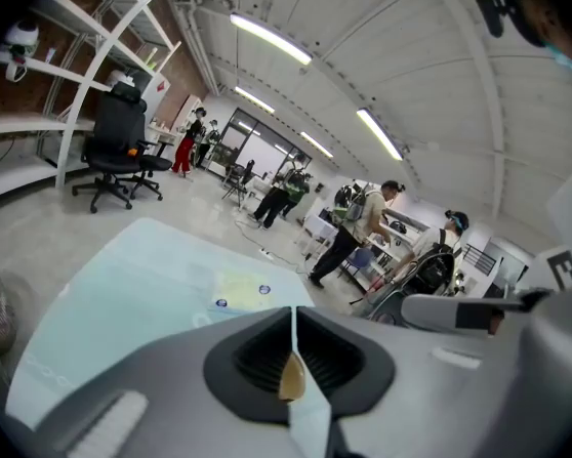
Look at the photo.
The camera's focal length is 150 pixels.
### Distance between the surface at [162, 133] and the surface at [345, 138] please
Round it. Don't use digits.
fourteen feet

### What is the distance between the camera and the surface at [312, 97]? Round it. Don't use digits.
nine feet

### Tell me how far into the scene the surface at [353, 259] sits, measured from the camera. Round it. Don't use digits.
ten feet

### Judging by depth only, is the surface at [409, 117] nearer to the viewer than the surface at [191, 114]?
yes

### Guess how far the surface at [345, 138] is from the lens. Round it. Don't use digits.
twelve feet

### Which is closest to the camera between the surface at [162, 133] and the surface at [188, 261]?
the surface at [188, 261]

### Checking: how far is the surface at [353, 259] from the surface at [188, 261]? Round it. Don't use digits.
eleven feet

